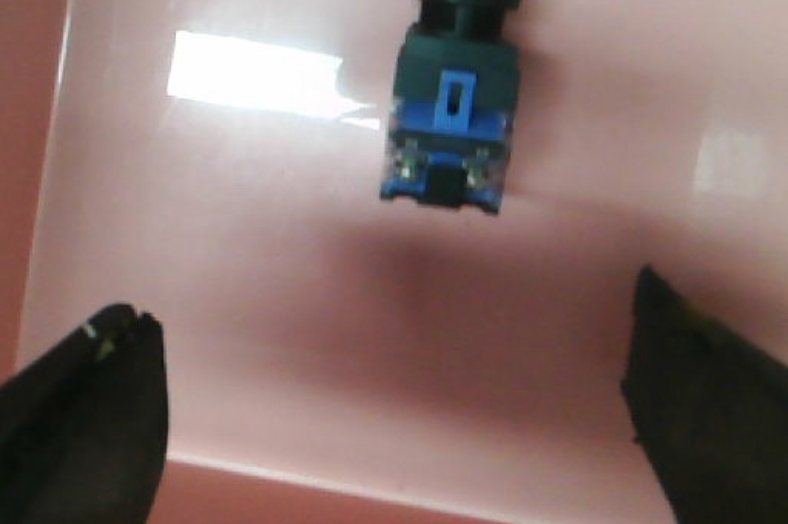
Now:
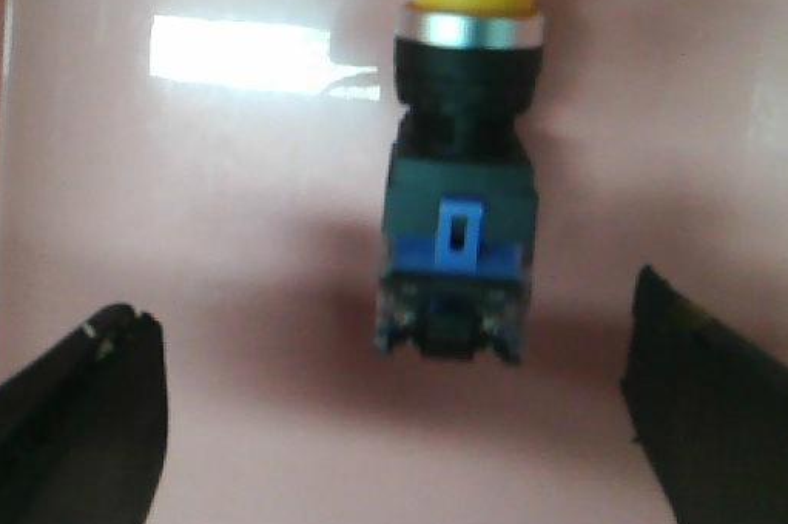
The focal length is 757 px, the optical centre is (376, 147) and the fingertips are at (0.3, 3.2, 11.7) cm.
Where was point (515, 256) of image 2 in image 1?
[500, 123]
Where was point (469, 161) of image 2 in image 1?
[465, 40]
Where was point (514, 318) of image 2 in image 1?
[496, 180]
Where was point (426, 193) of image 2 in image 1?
[430, 64]
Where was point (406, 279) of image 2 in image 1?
[409, 136]
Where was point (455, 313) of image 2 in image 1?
[447, 167]
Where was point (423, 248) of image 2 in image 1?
[424, 112]
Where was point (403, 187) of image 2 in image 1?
[411, 58]
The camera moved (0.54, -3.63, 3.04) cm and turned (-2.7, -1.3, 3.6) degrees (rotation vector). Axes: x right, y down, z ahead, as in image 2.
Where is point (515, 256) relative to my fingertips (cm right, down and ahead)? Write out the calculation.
Same point in image 1: (500, 123)
Lens distortion: small
Corrected for the turn = (500, 123) rotated by (2.7, 1.3, -3.6) degrees = (515, 79)
Parallax in y = 79 - 256 = -177 px
Pixels from centre = 79 - 147 = -68 px
Depth = (focal length · move down - pixels from centre · move ahead) / parallax = (757 · (-3.63) - (-68) · 3.04) / (-177) = (-2747.91 - (-206.72)) / (-177) = -2541.19 / (-177) = 14.4 cm
Right of the camera = (x - centre x) · depth / focal length = (515 - 376) · 14.4 / 757 = 2.6 cm
Down from the camera = (y - centre y) · depth / focal length = (256 - 147) · 14.4 / 757 = 2.1 cm
Offset = (right, down, depth) - fingertips = (2.6, 2.1, 14.4) - (0.3, 3.2, 11.7) = (2.3, -1.1, 2.7) cm
Is that point where the fingertips would close? no
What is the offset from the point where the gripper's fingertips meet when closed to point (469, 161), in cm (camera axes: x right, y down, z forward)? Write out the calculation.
Same point in image 1: (465, 40)
Lens distortion: small
Corrected for the turn = (465, 40) rotated by (2.7, 1.3, -3.6) degrees = (475, -3)
Parallax in y = -3 - 161 = -164 px
Pixels from centre = -3 - 147 = -150 px
Depth = (focal length · move down - pixels from centre · move ahead) / parallax = (757 · (-3.63) - (-150) · 3.04) / (-164) = (-2747.91 - (-456)) / (-164) = -2291.91 / (-164) = 14.0 cm
Right of the camera = (x - centre x) · depth / focal length = (469 - 376) · 14.0 / 757 = 1.7 cm
Down from the camera = (y - centre y) · depth / focal length = (161 - 147) · 14.0 / 757 = 0.3 cm
Offset = (right, down, depth) - fingertips = (1.7, 0.3, 14.0) - (0.3, 3.2, 11.7) = (1.4, -2.9, 2.3) cm
Is that point where the fingertips would close? no
